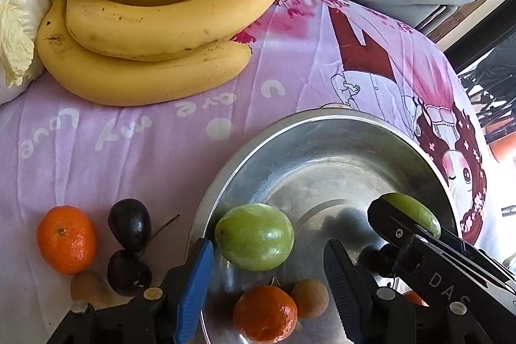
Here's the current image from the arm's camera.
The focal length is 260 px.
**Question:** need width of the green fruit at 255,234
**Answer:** Somewhere near 1.7 inches.

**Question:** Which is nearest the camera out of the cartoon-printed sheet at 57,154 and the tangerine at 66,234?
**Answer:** Going with the tangerine.

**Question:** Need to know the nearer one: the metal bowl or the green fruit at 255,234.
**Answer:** I'd say the green fruit.

